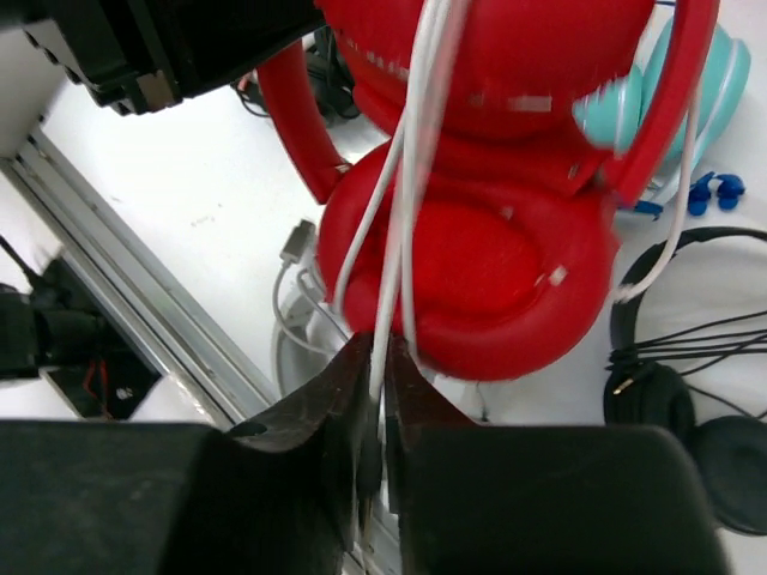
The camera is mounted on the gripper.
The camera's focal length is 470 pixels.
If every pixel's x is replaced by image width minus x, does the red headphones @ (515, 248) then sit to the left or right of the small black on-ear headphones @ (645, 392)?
right

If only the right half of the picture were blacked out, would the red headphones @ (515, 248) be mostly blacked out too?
yes

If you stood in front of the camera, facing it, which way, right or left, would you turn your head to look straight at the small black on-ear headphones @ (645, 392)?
left

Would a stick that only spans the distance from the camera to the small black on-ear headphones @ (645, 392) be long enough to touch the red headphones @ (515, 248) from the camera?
yes

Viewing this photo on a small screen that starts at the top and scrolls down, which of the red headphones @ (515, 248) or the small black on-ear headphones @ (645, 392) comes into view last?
the small black on-ear headphones

